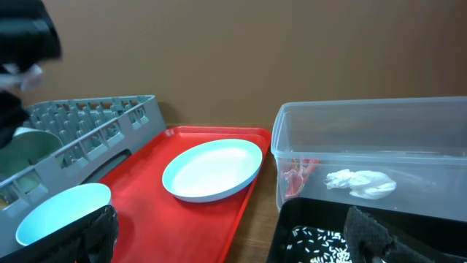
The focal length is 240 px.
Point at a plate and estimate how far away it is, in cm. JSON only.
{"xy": [213, 169], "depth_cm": 45.9}
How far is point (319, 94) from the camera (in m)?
0.55
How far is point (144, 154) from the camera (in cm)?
55.1
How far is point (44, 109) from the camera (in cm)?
77.0
